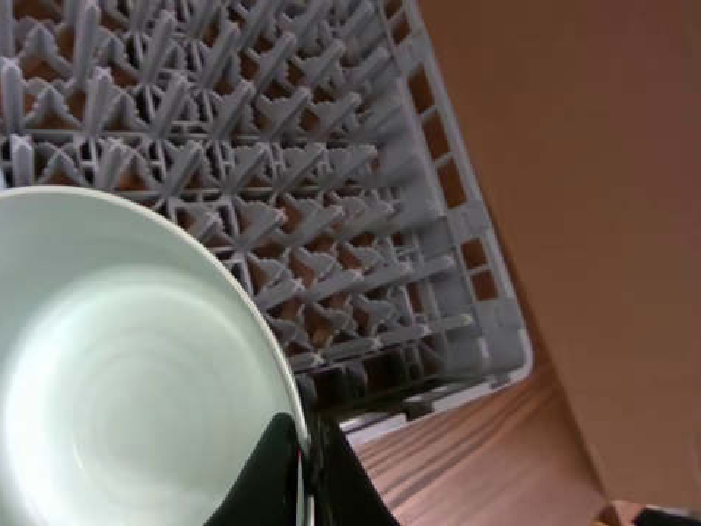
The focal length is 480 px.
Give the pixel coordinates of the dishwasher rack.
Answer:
(322,190)

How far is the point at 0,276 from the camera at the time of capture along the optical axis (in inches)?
4.45

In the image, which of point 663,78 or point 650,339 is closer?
point 663,78

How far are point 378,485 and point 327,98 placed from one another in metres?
0.376

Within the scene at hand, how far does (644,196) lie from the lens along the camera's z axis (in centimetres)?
49.6

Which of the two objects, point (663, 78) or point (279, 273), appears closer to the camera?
point (279, 273)

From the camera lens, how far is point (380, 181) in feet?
1.608

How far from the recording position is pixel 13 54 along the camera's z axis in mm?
333

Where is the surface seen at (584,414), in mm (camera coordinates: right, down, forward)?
(281, 183, 601)

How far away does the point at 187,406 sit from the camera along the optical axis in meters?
0.135

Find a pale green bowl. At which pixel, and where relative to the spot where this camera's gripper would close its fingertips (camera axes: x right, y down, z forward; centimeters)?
[59,364], offset (-7.4, -0.5, 3.4)

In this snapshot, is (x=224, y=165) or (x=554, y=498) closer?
(x=224, y=165)

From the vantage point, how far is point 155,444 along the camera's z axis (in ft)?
0.442

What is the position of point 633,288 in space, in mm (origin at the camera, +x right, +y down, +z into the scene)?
(294, 27, 527)

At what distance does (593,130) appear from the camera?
51.4 centimetres

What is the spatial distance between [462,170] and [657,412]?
1.127ft

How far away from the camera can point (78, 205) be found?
101 mm

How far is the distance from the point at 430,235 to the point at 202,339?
388mm

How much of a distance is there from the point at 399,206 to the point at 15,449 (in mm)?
412
